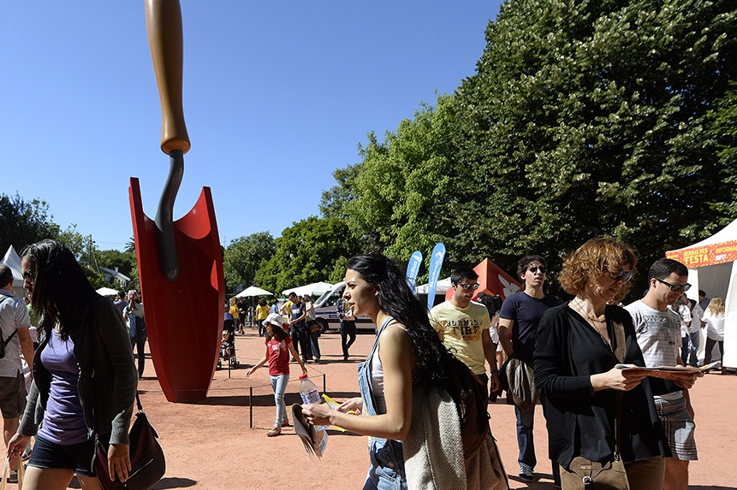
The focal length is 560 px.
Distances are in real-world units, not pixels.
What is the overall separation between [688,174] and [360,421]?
61.9 feet

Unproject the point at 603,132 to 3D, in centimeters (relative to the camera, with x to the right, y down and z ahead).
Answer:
(740, -357, 1820)

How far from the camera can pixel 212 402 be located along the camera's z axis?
358 inches

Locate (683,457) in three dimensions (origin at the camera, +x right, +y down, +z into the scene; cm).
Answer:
(199, 135, 370)

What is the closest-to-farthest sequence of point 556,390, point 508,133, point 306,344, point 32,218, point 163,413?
point 556,390 < point 163,413 < point 306,344 < point 508,133 < point 32,218

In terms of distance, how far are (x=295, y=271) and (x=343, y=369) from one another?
30029 millimetres

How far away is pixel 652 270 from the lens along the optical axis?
3.83 m

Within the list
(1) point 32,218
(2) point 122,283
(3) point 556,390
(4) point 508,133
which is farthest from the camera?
(2) point 122,283

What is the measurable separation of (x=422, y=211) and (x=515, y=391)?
2557 cm

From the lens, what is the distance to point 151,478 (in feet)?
8.42

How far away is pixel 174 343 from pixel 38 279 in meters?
6.54

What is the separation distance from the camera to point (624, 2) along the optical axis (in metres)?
19.1

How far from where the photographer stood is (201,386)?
29.6 feet

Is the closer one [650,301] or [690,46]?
[650,301]

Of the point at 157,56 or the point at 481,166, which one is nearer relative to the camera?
the point at 157,56

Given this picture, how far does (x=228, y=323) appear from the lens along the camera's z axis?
14.2 metres

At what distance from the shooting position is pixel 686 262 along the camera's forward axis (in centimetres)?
1346

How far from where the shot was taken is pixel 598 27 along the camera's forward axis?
715 inches

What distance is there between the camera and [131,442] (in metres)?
2.56

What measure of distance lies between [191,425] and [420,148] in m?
25.0

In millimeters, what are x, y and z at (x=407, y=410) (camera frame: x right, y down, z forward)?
(136, 596, 2045)

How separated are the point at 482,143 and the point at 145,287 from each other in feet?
54.0

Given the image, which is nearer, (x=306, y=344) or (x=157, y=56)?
(x=157, y=56)
